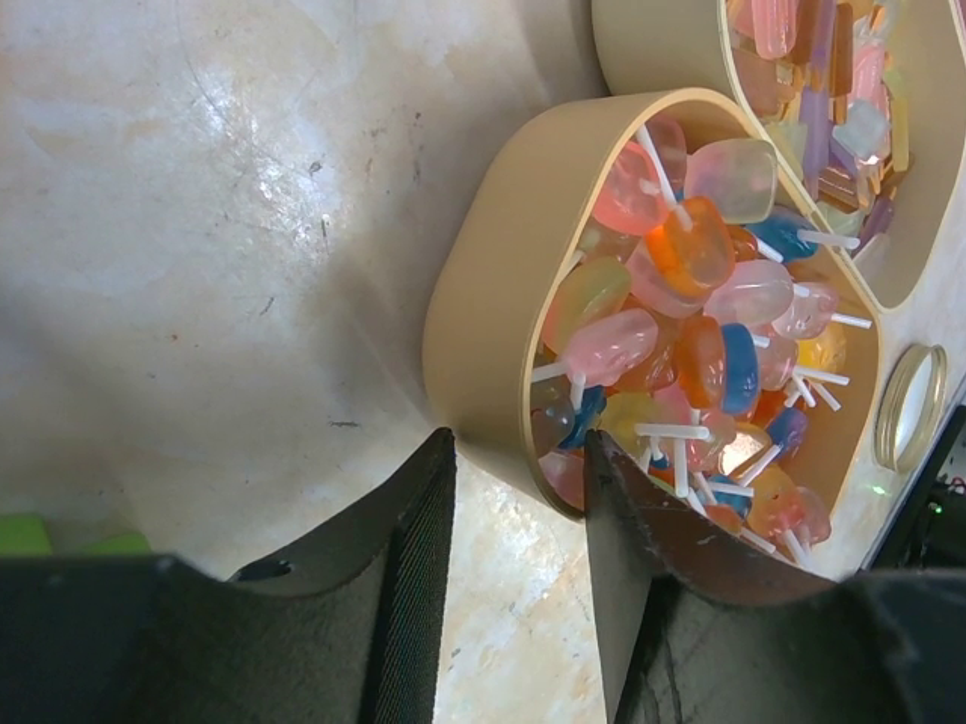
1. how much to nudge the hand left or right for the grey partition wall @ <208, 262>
No grey partition wall in this image.
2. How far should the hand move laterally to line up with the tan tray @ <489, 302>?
0.6 centimeters left.
